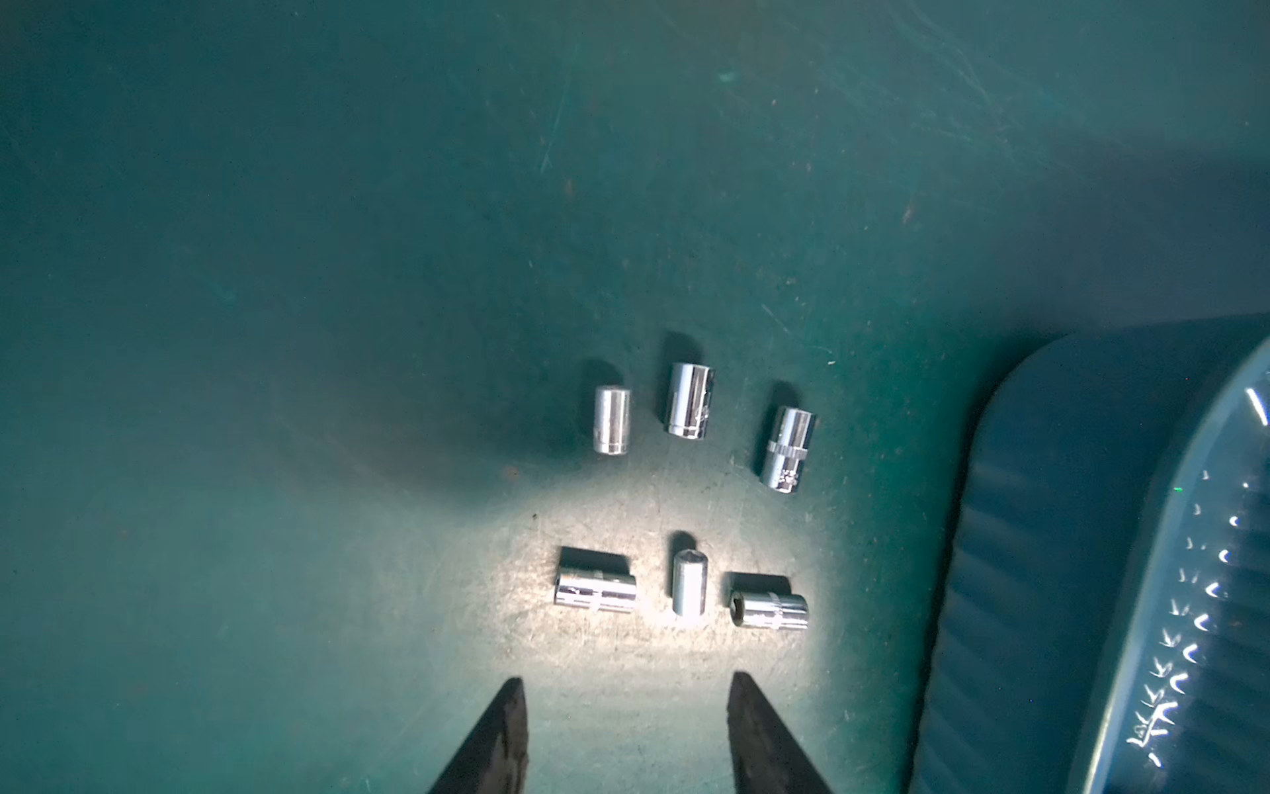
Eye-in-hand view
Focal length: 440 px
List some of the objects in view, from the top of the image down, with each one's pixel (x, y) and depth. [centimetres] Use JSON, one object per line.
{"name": "silver metal cylinder", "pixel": [689, 396], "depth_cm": 13.1}
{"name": "silver metal cylinder", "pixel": [612, 411], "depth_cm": 13.0}
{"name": "silver metal cylinder", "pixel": [787, 447], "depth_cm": 14.1}
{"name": "silver metal cylinder", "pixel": [690, 566], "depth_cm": 14.5}
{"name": "silver metal cylinder", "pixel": [596, 590], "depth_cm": 14.0}
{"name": "silver metal cylinder", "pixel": [770, 611], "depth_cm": 15.2}

